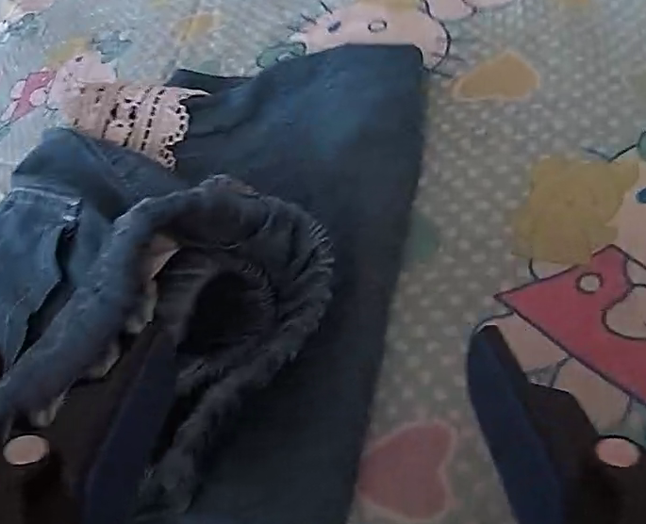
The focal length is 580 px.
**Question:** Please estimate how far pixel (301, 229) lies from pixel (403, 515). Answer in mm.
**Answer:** ~84 mm

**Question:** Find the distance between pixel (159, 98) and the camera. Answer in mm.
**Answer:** ~228 mm

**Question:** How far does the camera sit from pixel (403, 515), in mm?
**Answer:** ~138 mm

